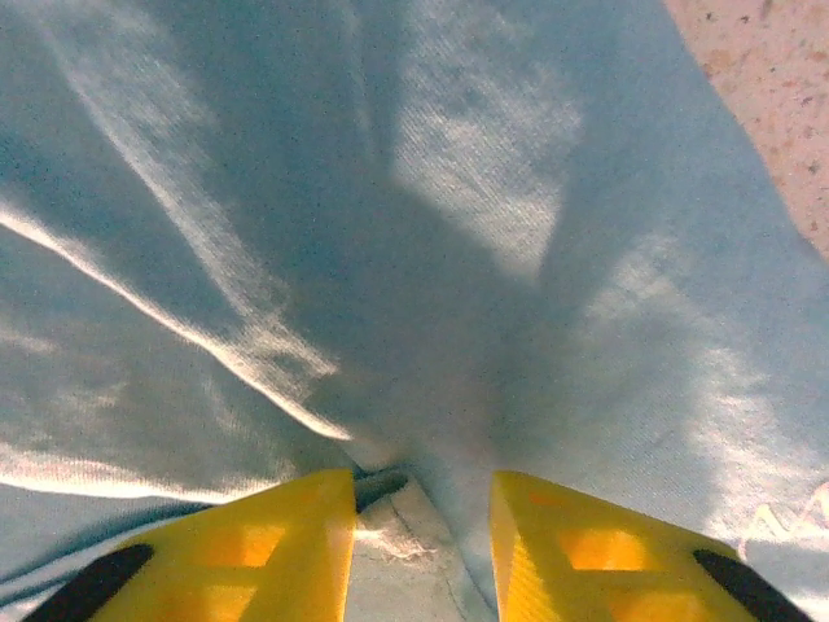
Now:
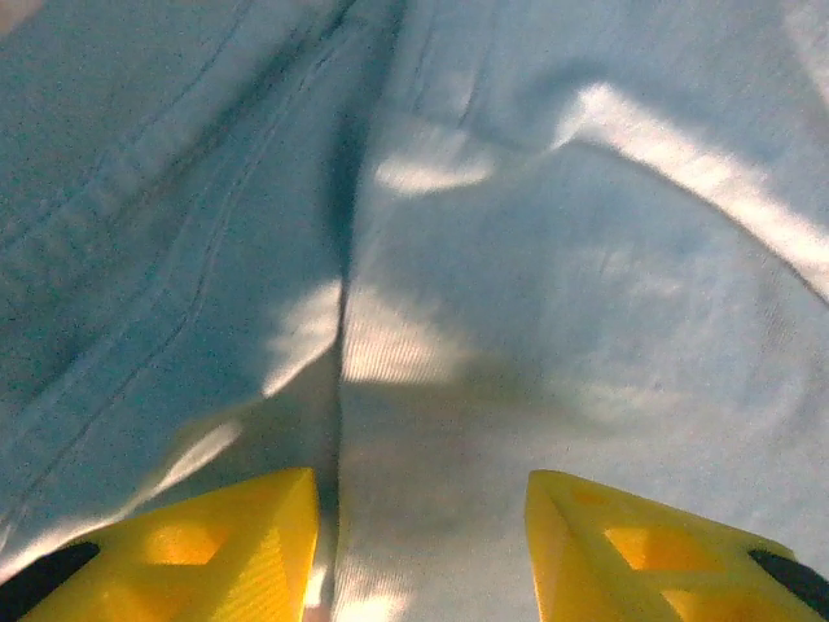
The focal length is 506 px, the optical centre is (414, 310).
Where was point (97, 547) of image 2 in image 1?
on the gripper
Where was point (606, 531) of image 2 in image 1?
on the gripper
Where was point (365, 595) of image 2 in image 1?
out of view
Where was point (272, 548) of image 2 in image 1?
on the gripper
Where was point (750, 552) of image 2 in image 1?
on the gripper
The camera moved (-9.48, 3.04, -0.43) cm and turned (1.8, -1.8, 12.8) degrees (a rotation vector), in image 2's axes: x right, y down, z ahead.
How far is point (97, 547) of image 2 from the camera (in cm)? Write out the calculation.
Same point in image 1: it moves with the camera, so can't triangulate
Depth ≈ 6.4 cm
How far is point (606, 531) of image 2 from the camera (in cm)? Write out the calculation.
Same point in image 1: it moves with the camera, so can't triangulate
Depth ≈ 6.8 cm
